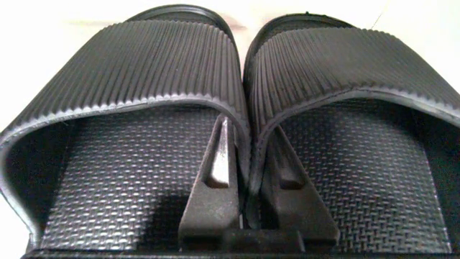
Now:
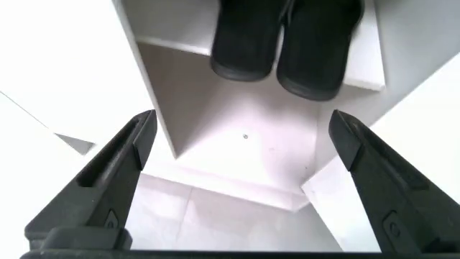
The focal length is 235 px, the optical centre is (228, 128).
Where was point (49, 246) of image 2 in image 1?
on the gripper
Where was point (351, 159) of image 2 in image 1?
on the gripper
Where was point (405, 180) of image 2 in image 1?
on the gripper
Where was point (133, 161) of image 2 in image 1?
on the gripper
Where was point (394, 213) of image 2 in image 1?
on the gripper
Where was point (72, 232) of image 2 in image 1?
on the gripper
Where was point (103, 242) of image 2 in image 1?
on the gripper
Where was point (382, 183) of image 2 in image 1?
on the gripper
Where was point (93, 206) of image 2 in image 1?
on the gripper
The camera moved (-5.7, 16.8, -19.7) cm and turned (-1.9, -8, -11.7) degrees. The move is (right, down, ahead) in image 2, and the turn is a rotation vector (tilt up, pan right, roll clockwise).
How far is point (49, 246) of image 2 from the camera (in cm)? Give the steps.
Match in image 1: it moves with the camera, so can't triangulate
Depth ≈ 5.7 cm
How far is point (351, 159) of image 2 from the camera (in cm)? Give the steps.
Match in image 1: it moves with the camera, so can't triangulate
Depth ≈ 10.4 cm
